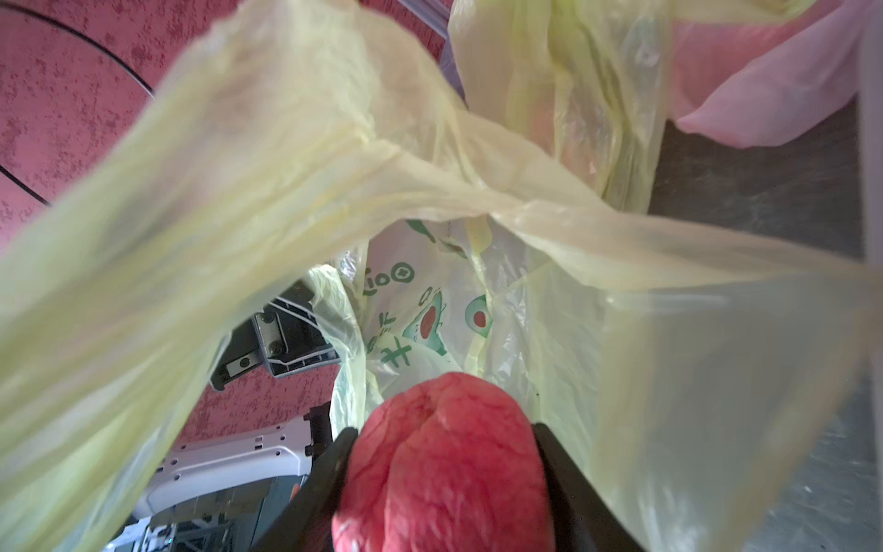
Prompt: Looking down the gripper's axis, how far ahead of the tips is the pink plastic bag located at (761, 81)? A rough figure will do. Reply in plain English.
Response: That'd be 135 millimeters.

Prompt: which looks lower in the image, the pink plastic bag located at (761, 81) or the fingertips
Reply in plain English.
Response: In the image, the fingertips appear lower than the pink plastic bag located at (761, 81).

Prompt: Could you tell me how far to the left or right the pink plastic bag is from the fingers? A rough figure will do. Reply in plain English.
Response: 179 millimeters to the right, approximately.

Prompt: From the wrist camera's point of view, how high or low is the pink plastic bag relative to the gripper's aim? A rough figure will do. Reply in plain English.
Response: Roughly 99 millimeters up.

